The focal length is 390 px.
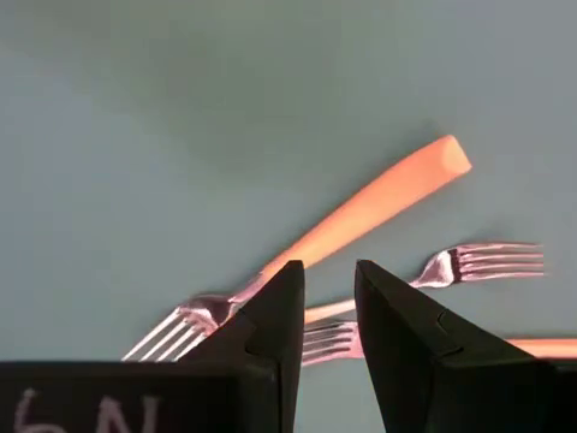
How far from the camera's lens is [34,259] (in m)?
0.212

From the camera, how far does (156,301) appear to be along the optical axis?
8.64 inches

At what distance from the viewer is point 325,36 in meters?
0.168

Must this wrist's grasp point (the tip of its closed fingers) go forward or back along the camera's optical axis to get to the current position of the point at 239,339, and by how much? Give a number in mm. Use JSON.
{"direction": "back", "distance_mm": 45}

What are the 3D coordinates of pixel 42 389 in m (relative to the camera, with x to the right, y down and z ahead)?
(-0.021, 0.015, 0.034)

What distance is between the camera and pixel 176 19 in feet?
0.549

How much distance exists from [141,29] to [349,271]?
15.1cm

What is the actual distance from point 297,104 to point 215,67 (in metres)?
0.040

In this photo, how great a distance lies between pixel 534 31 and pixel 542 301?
0.138 metres

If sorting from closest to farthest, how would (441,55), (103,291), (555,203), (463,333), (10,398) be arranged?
(10,398), (463,333), (441,55), (555,203), (103,291)

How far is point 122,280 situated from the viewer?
216 millimetres

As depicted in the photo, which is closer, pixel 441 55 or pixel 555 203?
pixel 441 55

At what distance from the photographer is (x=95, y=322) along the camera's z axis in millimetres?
226

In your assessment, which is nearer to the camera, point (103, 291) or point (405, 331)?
point (405, 331)

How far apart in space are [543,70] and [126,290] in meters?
0.233

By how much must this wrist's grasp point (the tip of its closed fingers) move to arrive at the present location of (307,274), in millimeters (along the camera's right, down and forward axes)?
(-4, 14, 101)

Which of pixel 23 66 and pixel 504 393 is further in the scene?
pixel 23 66

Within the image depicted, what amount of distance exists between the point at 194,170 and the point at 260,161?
0.107 feet

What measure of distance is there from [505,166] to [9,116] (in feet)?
0.775

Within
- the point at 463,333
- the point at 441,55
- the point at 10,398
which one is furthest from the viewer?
the point at 441,55

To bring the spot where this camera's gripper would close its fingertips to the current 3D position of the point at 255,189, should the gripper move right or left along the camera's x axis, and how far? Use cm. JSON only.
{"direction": "left", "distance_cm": 3.0}

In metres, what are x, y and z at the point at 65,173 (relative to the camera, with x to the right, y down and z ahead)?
(-0.109, -0.021, 0.195)

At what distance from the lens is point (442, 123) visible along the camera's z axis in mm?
178

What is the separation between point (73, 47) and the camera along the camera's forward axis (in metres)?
0.173

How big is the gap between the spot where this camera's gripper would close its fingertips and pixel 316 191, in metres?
0.089

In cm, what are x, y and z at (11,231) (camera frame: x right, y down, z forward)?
(-14.4, 0.8, 20.7)

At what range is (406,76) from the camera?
0.172 m
